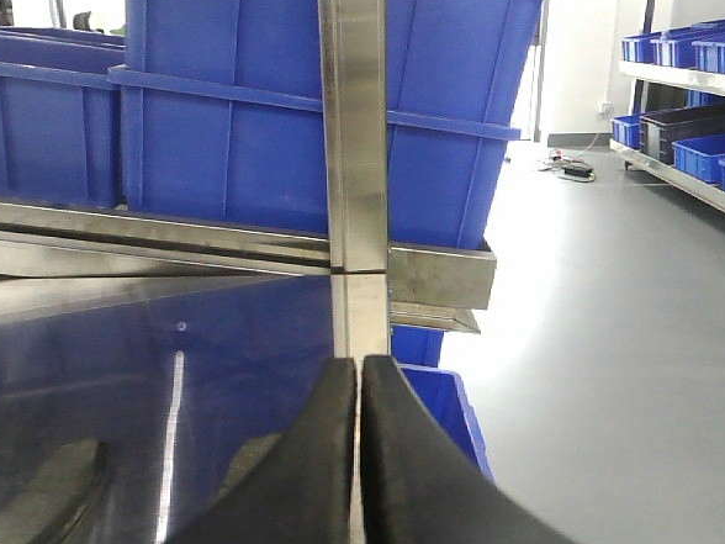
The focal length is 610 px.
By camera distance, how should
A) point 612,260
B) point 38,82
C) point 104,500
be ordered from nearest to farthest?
point 104,500, point 38,82, point 612,260

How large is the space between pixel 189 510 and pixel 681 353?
8.248 feet

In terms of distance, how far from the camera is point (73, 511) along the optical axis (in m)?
0.327

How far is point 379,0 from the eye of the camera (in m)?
0.554

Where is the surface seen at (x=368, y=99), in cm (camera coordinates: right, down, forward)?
(0.5, -16.9, 58.9)

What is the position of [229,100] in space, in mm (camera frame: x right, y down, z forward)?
(-150, -194, 679)

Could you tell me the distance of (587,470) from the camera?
1.851 meters

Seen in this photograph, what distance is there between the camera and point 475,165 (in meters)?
0.721

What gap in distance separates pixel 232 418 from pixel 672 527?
1634mm

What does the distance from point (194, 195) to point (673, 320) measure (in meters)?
2.531

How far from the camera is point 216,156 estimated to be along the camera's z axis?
0.709m

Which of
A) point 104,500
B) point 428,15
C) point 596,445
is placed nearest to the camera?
point 104,500

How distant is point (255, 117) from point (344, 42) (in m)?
0.164

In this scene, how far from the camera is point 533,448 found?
6.399 feet

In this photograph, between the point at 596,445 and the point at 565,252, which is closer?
the point at 596,445

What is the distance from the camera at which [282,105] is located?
66.8 centimetres

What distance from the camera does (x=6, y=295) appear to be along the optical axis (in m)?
0.621

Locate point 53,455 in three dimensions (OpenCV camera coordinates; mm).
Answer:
(-182, 108, 363)

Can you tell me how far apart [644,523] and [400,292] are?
1.327 meters

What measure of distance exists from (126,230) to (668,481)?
172.3cm

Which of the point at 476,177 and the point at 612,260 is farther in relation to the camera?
the point at 612,260

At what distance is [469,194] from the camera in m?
0.734
